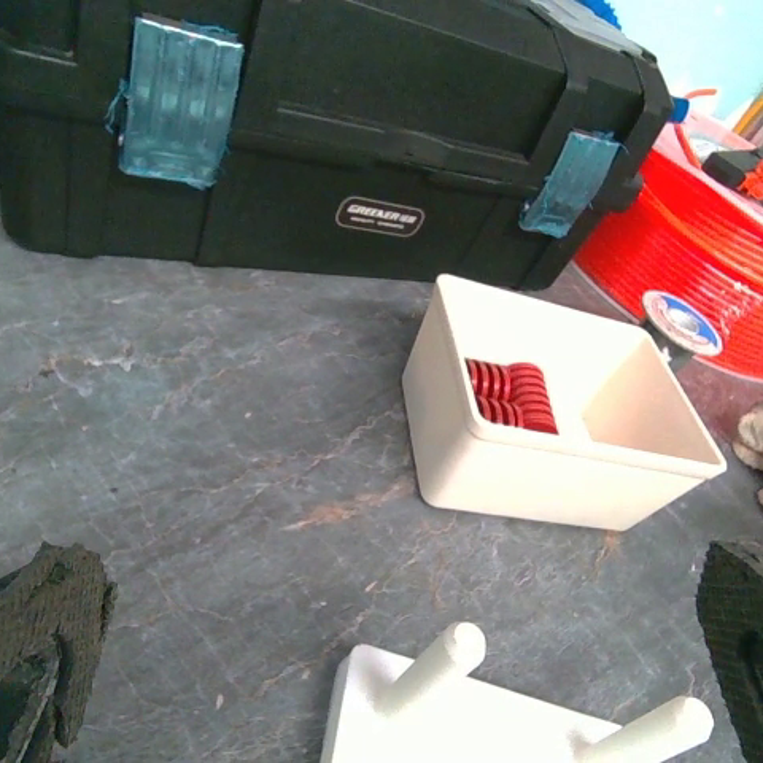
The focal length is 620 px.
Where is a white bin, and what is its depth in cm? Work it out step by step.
Location: (561, 477)
Endpoints: (402, 380), (724, 467)
Span in pixels = √((724 - 402)² + (467 - 380)²) = 334 px
Physical span ≈ 17.6 cm
Depth = focal length · physical span / span in pixels = 620 · 17.6 / 334 = 32.7 cm
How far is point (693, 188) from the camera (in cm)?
48.8
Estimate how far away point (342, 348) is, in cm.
38.4
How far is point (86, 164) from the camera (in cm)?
30.4
